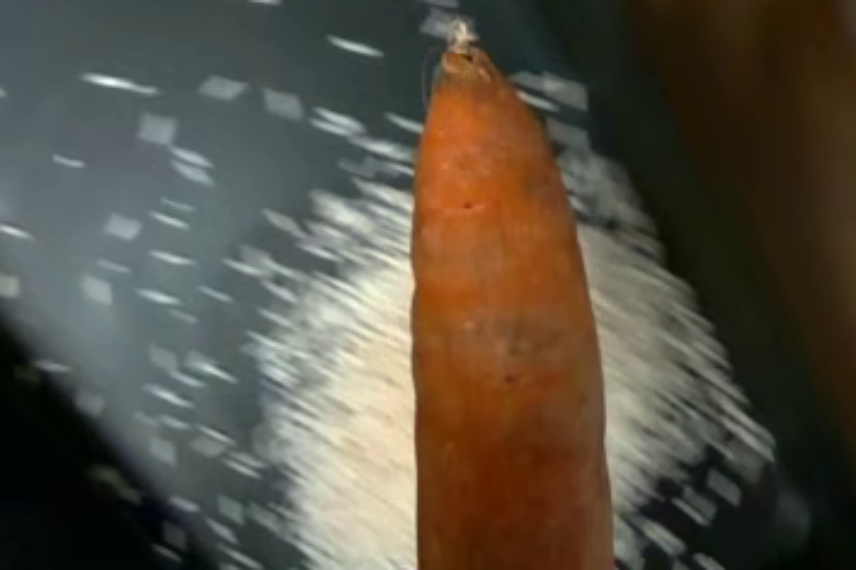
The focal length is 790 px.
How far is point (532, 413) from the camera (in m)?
0.079
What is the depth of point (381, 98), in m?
0.199
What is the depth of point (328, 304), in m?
0.211
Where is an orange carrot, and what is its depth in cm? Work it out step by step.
Pixel: (508, 360)
Opposite edges: (419, 406), (603, 402)
Size in pixels = √((603 − 419)² + (406 − 402)²) = 184 px
True size ≈ 1.9 cm
Depth = focal length × true size ÷ size in pixels = 790 × 1.9 ÷ 184 = 8.2 cm
